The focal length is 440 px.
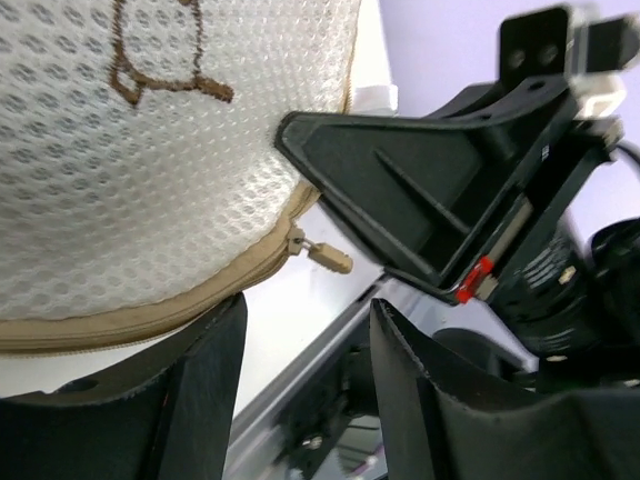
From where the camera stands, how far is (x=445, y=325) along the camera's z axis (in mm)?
670

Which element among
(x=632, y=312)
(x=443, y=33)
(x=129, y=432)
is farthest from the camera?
(x=443, y=33)

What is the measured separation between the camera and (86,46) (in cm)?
8.0

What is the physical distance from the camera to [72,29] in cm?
7.7

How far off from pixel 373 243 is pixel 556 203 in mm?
76

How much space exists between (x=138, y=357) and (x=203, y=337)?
16mm

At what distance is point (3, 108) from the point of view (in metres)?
0.07

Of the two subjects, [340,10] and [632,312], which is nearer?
[340,10]

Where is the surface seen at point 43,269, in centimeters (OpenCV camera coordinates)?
(-5.8, 0.6, 9.1)

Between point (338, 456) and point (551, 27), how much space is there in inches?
14.83

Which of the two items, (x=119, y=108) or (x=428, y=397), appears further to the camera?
(x=119, y=108)

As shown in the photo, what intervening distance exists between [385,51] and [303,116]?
0.44 meters

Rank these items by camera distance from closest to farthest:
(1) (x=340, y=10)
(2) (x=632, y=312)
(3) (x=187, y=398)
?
(3) (x=187, y=398) < (1) (x=340, y=10) < (2) (x=632, y=312)

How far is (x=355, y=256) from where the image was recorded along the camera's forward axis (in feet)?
1.47

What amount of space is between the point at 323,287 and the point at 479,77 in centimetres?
33.3

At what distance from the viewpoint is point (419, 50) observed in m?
0.55

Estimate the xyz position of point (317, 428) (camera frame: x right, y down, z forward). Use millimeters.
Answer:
(-2, 158, 360)

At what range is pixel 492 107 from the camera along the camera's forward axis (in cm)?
18.0

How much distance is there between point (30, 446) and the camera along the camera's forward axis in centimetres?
4.6

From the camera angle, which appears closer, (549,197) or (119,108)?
(119,108)

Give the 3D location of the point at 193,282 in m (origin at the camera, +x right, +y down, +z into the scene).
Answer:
(-0.036, 0.012, 0.123)

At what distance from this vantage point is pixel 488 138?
0.17 meters

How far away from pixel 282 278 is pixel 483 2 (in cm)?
40.3
